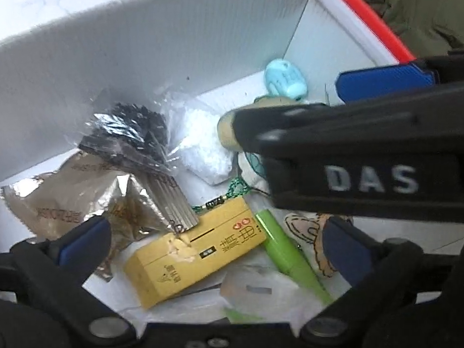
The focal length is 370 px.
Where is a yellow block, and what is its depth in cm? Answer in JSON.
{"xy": [167, 265], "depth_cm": 18.2}
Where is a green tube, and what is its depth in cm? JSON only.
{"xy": [280, 247], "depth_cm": 21.1}
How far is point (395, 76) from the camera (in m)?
0.152
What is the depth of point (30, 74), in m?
0.167
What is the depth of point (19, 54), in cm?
15.4
